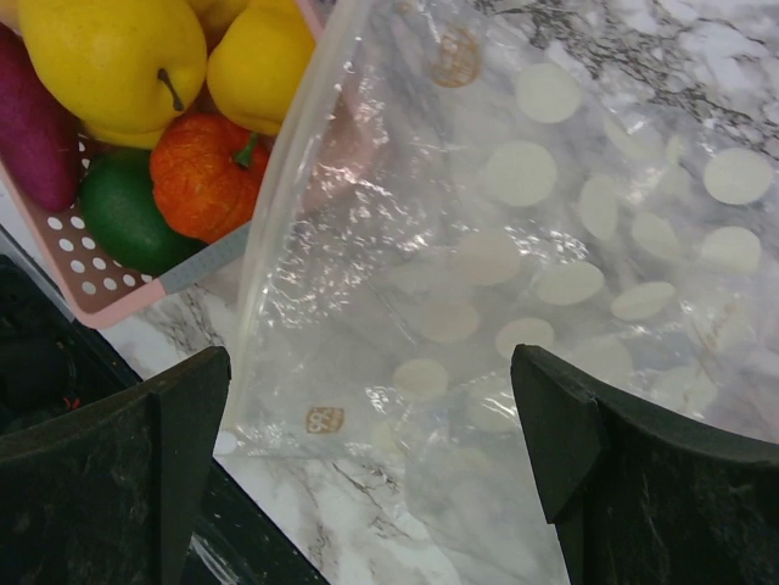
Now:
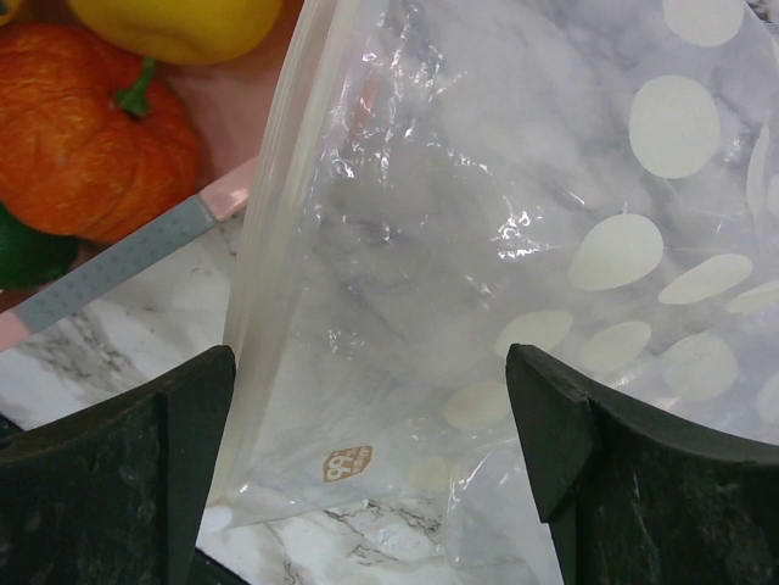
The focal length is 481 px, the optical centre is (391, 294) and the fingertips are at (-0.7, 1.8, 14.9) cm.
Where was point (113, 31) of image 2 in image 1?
[237, 117]
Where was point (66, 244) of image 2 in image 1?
[192, 243]
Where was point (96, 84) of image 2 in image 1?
[223, 147]
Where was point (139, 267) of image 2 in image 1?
[224, 260]
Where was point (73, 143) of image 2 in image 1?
[205, 180]
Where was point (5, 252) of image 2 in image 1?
[159, 249]
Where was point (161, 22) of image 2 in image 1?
[261, 112]
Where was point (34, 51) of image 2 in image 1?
[193, 129]
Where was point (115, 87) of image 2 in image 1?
[233, 149]
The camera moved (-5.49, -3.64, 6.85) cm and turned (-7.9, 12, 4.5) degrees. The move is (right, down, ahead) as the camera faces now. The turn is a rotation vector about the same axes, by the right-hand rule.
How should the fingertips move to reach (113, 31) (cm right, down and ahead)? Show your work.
Match in image 1: (237, 117)
Lens distortion: small
Without the rotation = (237, 117) rotated by (7.9, -12, -4.5) degrees = (81, 33)
Shift in x = 81 - 113 = -32 px
Pixels from centre = 81 - 391 = -310 px
Depth = (focal length · move right - pixels from centre · move ahead) / shift = (481 · (-5.49) - (-310) · 6.85) / (-32) = (-2640.69 - (-2123.5)) / (-32) = -517.19 / (-32) = 16.2 cm
Right of the camera ≈ -9.5 cm
Down from the camera ≈ -9.0 cm
From the fingertips = (right, down, depth) - fingertips = (-9.5, -9.0, 16.2) - (-0.7, 1.8, 14.9) = (-8.8, -10.8, 1.3) cm
Would closing now pinch that exact spot? no
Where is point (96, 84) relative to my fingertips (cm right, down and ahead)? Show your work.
Match in image 1: (223, 147)
Lens distortion: small
Without the rotation = (223, 147) rotated by (7.9, -12, -4.5) degrees = (69, 70)
Shift in x = 69 - 96 = -27 px
Pixels from centre = 69 - 391 = -322 px
Depth = (focal length · move right - pixels from centre · move ahead) / shift = (481 · (-5.49) - (-322) · 6.85) / (-27) = (-2640.69 - (-2205.7)) / (-27) = -434.99 / (-27) = 16.1 cm
Right of the camera ≈ -10.0 cm
Down from the camera ≈ -7.1 cm
From the fingertips = (right, down, depth) - fingertips = (-10.0, -7.1, 16.1) - (-0.7, 1.8, 14.9) = (-9.3, -8.9, 1.2) cm
Would closing now pinch that exact spot? no
